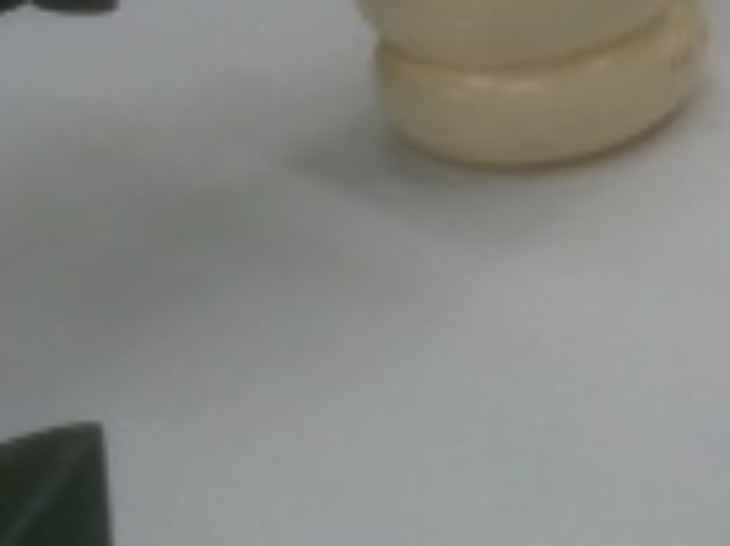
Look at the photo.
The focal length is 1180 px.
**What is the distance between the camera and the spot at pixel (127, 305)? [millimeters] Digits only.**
337

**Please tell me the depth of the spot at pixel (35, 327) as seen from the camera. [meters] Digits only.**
0.337

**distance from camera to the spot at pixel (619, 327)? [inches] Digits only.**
11.2

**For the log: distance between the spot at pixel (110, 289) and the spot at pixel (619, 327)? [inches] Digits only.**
5.9

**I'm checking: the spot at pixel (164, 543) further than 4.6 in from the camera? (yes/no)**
Yes

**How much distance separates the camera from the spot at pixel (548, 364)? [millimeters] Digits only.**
277

